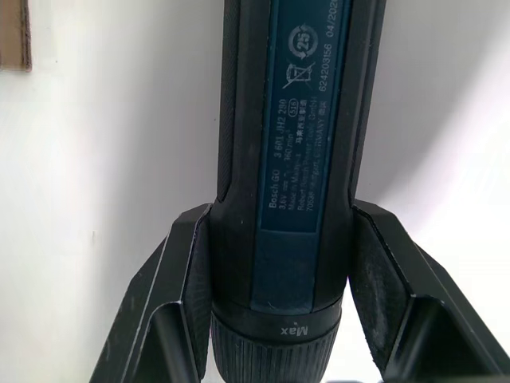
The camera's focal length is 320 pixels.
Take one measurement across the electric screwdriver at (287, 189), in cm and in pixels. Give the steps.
Real span ≈ 3.2 cm
Edges: (218, 185), (351, 194)
Span in the image = √((351 − 218)² + (194 − 185)²) = 133 px
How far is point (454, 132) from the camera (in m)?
0.099
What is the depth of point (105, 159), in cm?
11.8
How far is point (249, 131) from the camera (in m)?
0.066
